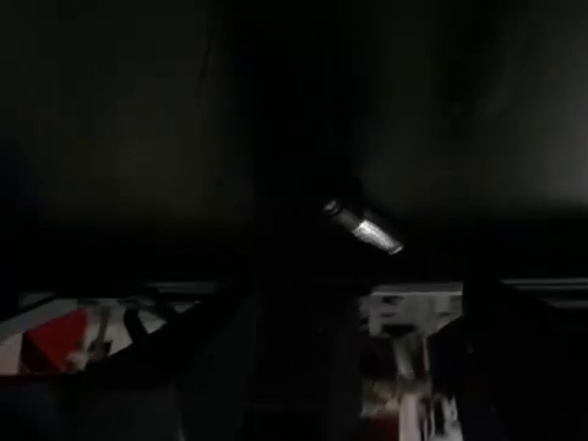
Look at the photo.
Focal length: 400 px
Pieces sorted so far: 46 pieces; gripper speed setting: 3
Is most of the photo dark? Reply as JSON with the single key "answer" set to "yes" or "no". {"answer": "yes"}
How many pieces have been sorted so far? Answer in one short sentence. So far, 46 pieces have been sorted.
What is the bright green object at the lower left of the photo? The brightly coloured thing at the lower left is red, not green.
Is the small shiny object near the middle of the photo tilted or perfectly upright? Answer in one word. Tilted
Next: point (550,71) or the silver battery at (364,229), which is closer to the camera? point (550,71)
